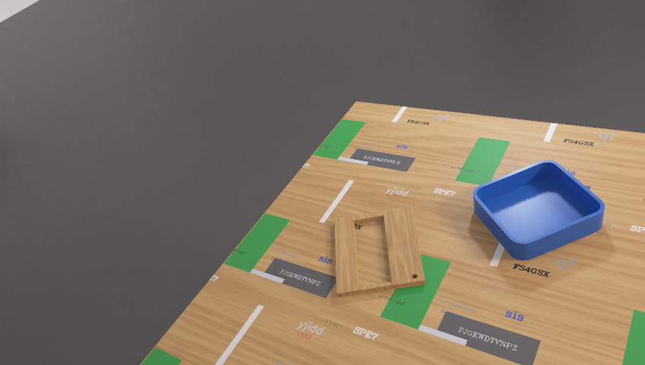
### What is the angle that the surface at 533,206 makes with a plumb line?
approximately 90°

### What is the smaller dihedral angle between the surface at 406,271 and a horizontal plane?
approximately 0°

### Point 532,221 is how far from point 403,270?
approximately 0.187 metres

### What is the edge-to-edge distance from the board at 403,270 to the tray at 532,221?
approximately 0.085 metres

